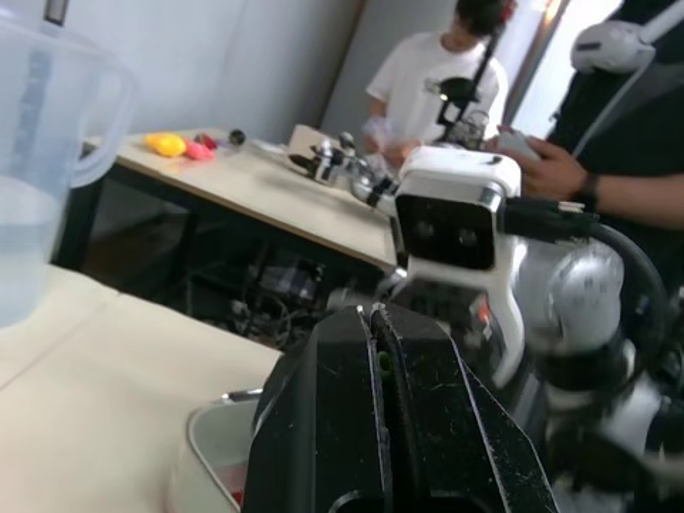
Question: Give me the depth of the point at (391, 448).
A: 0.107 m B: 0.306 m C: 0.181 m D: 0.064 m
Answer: D

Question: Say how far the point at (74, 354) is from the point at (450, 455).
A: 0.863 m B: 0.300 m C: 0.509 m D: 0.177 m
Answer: C

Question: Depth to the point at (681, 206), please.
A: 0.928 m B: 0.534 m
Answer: A

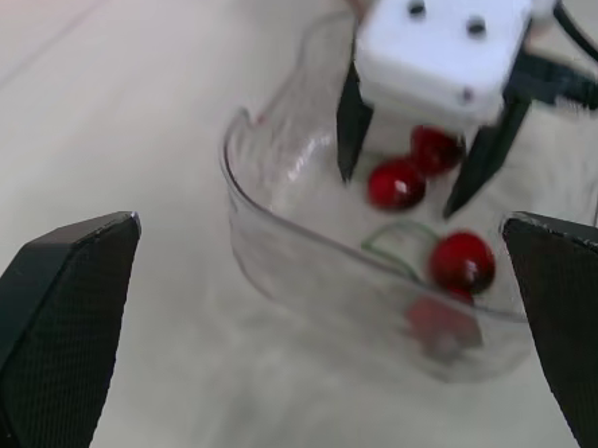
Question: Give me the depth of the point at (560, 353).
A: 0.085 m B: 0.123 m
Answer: A

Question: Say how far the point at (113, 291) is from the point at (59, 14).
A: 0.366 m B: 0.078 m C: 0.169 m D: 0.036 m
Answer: A

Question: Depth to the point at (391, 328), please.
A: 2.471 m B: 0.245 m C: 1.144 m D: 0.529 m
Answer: B

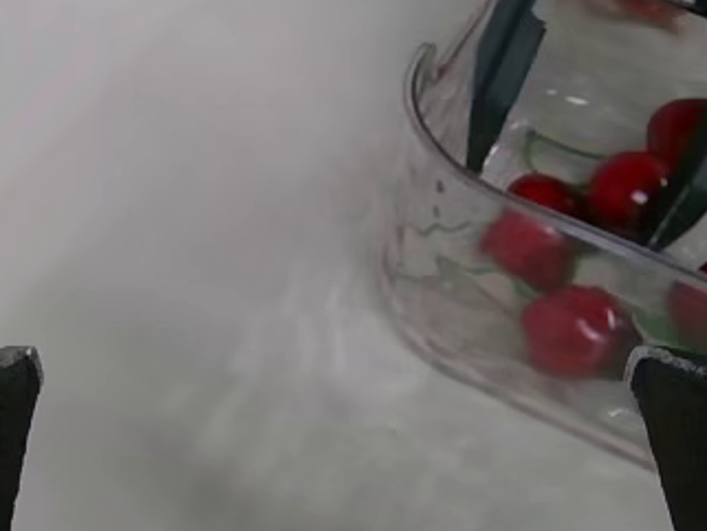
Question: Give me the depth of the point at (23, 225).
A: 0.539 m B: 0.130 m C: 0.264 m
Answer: C

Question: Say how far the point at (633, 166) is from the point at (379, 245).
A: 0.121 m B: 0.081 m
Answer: B

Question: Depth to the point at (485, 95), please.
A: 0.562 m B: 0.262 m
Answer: B

